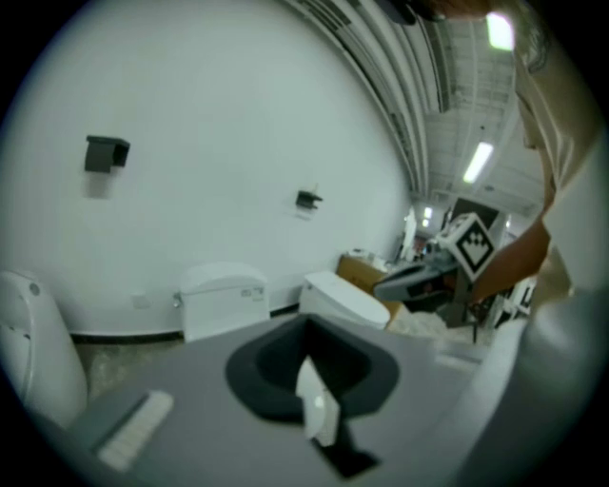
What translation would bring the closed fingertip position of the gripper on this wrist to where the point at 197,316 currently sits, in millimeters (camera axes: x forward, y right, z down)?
(307, -406, 209)

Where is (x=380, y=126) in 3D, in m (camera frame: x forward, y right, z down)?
(1.387, 0.931, -1.491)

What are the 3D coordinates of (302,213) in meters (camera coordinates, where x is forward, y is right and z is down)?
(1.045, -0.032, -0.231)

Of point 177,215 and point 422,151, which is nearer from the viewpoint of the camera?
point 177,215

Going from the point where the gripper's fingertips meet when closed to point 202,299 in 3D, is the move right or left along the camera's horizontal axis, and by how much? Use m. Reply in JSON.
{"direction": "left", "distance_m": 0.385}

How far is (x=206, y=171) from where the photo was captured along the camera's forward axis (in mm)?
548

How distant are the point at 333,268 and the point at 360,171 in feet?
3.738

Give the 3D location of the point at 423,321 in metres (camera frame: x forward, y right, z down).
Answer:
(1.767, 1.900, 1.238)

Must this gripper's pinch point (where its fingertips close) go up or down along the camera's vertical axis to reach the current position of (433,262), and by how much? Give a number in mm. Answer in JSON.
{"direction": "up", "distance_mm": 26}

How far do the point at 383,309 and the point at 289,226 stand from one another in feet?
3.078

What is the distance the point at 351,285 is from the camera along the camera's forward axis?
1220mm

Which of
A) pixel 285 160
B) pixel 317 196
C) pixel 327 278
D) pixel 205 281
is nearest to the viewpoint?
pixel 205 281

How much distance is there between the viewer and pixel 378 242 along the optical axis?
256.3 cm

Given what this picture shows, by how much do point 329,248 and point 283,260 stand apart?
57.5cm

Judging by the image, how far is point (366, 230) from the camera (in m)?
1.981

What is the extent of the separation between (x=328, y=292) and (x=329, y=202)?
753mm

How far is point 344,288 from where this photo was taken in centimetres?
111.8

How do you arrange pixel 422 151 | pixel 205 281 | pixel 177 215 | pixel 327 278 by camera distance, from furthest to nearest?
1. pixel 422 151
2. pixel 327 278
3. pixel 177 215
4. pixel 205 281

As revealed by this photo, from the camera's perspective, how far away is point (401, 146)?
176.9cm

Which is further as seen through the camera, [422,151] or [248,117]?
[422,151]

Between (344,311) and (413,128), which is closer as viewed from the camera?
(344,311)

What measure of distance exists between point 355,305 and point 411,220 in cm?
507.5

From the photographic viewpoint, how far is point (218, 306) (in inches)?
19.02

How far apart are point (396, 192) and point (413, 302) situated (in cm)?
300.3

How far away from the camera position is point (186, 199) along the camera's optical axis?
0.527 metres

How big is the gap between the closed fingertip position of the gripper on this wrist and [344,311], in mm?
884

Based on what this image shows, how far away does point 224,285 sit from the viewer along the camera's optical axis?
50.0cm
